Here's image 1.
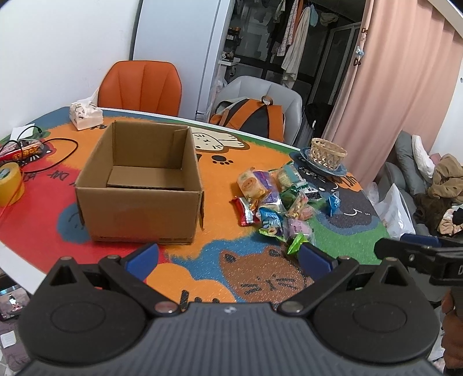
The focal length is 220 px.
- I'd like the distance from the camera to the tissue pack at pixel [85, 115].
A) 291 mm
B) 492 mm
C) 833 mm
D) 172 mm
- B
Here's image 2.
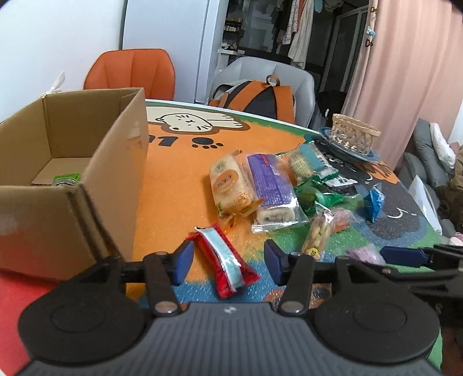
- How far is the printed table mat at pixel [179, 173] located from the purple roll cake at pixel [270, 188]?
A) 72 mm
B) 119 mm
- B
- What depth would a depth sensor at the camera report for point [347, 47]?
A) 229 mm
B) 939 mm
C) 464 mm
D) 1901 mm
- D
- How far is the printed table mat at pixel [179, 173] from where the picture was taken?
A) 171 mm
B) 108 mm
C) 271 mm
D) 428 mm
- C
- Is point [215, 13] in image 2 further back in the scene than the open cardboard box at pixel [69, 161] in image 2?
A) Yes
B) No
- A
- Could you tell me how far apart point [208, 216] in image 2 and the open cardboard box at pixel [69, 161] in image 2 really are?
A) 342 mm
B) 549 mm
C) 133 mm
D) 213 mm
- D
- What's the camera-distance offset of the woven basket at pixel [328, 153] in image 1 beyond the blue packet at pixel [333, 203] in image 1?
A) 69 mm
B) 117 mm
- B
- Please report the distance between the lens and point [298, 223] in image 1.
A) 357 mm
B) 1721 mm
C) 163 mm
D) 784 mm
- A
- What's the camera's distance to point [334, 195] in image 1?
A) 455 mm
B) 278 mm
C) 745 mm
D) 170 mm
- A
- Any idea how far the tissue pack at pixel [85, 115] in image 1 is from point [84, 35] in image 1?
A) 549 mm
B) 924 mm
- A
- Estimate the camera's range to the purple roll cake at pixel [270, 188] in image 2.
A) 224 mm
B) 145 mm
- A
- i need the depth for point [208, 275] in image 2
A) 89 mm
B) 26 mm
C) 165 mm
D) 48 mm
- C
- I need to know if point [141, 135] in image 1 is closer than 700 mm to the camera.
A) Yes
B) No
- A
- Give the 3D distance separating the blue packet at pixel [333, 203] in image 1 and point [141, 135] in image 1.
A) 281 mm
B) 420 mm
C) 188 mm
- B
